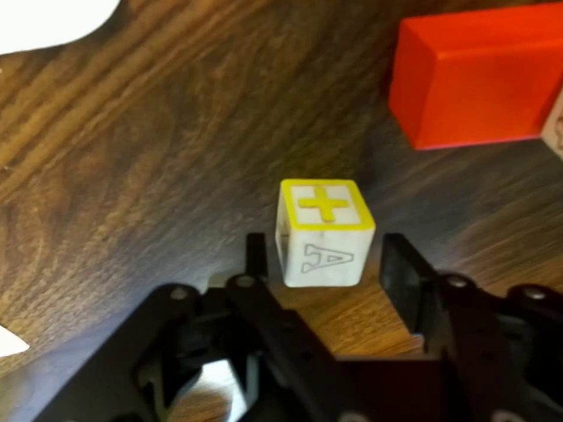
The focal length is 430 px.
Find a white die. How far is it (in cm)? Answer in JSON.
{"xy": [325, 234], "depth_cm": 14.0}
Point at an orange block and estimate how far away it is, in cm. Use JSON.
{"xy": [482, 87], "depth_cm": 11.2}
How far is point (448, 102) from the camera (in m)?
0.115
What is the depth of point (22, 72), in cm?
13.2
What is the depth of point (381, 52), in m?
0.134
